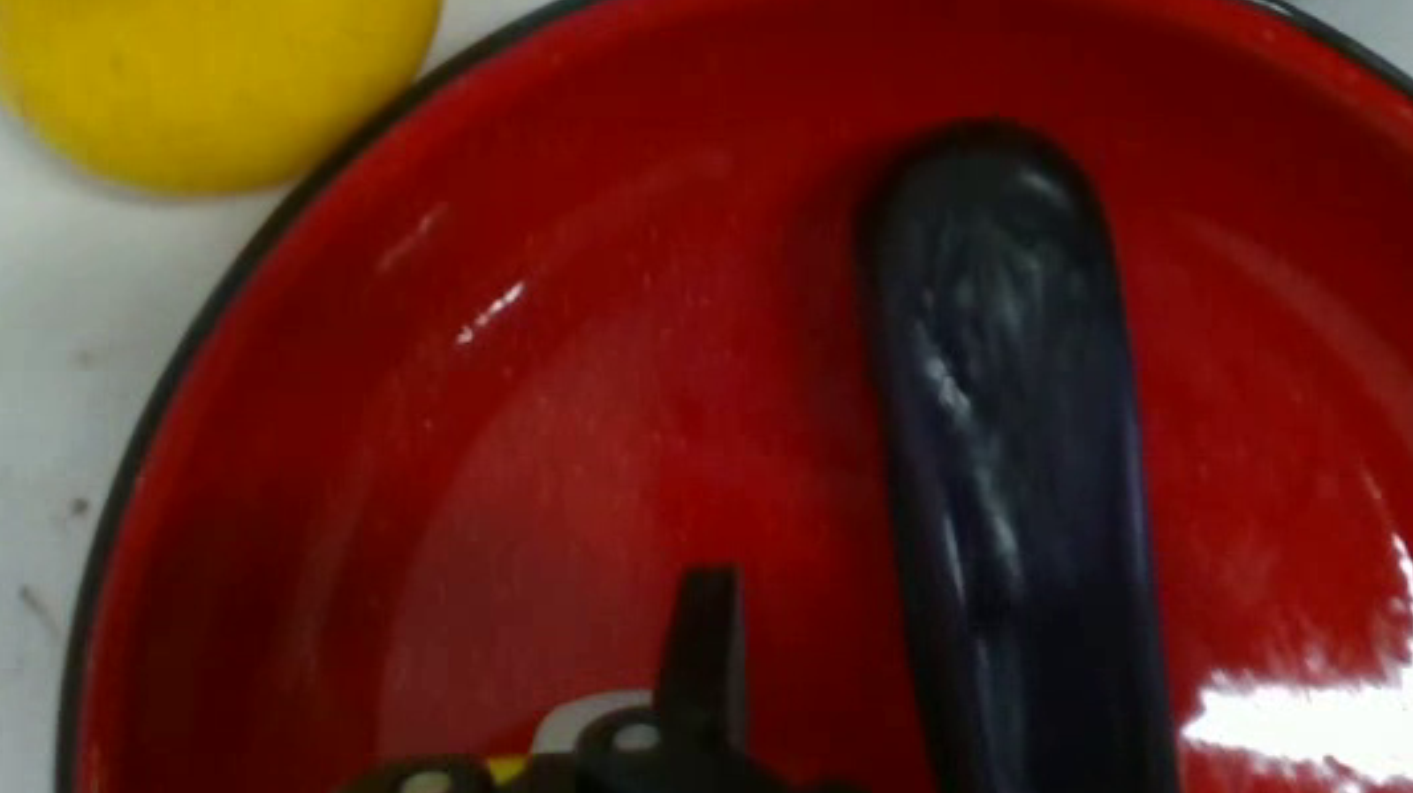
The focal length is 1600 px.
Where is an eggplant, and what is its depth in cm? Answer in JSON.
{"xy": [998, 340], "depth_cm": 22.1}
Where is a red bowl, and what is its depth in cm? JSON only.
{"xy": [526, 367], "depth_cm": 24.9}
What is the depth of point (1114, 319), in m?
0.23
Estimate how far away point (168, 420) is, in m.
0.21
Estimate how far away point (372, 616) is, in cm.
24.4
